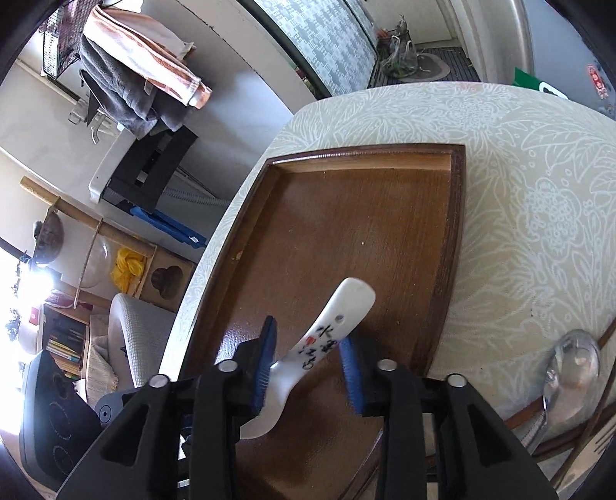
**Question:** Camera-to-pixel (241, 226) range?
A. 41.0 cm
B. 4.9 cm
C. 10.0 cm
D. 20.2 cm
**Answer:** D

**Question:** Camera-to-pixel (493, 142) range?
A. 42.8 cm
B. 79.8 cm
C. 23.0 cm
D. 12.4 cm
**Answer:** D

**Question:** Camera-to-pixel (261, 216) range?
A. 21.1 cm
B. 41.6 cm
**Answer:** A

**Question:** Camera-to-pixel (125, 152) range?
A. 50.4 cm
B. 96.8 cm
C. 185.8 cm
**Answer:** A

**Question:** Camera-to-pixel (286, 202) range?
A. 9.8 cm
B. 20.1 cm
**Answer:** B

